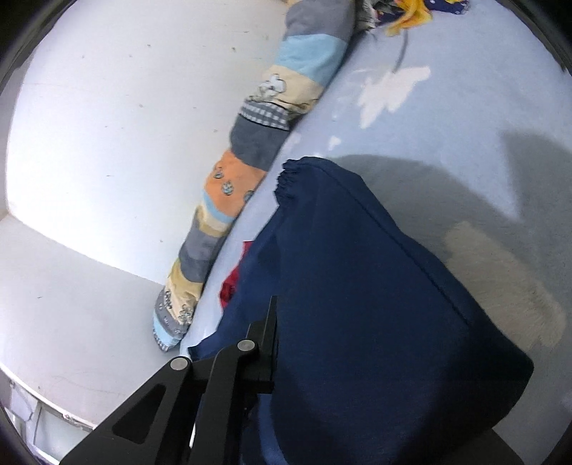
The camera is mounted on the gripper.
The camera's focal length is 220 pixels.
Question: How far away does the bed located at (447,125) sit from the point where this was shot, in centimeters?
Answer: It's about 13.2 centimeters away.

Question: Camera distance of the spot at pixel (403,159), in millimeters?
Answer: Close to 173 millimeters.

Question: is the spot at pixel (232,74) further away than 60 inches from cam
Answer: No.

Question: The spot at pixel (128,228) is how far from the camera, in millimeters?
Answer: Close to 1086 millimeters.

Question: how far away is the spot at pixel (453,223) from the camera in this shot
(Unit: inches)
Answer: Estimated at 4.5 inches.

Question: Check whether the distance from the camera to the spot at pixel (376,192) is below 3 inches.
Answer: No.

